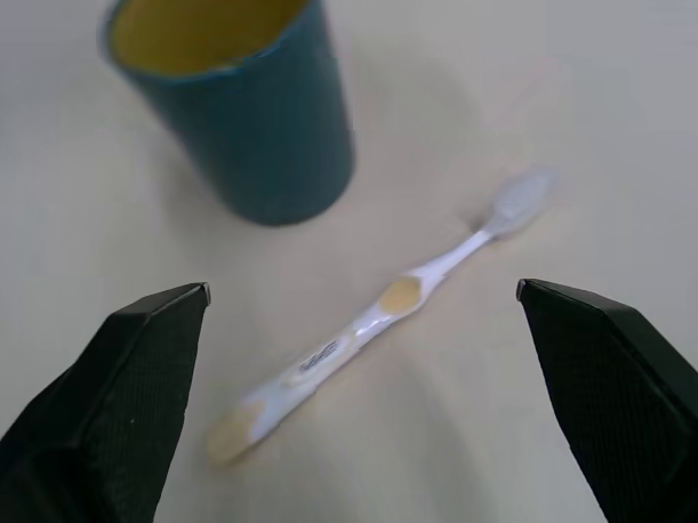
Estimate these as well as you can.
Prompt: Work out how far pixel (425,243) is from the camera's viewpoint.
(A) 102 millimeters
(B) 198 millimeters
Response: B

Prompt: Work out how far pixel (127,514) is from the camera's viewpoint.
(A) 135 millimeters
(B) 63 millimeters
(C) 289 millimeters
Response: B

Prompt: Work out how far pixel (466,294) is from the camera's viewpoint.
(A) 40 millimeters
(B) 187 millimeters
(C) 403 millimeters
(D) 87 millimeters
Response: B

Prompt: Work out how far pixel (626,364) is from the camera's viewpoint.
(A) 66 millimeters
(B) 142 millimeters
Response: A

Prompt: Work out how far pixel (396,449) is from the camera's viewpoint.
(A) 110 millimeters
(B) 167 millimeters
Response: B

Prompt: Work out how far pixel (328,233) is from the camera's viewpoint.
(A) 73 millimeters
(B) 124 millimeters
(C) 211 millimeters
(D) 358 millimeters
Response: C

